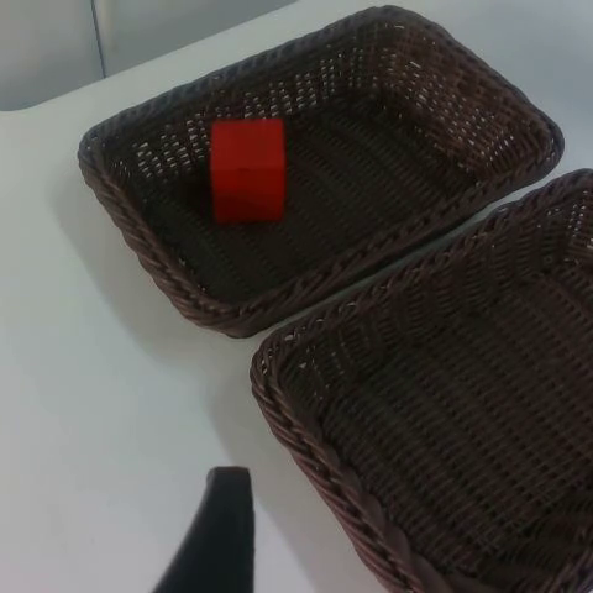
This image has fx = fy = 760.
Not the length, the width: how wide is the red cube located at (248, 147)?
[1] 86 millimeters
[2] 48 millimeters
[2] 48 millimeters
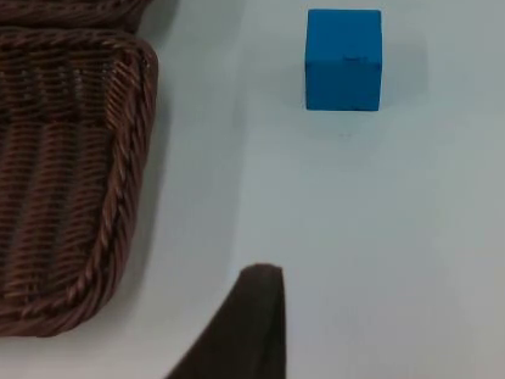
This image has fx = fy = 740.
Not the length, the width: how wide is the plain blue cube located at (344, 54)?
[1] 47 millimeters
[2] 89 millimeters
[1] 47 millimeters
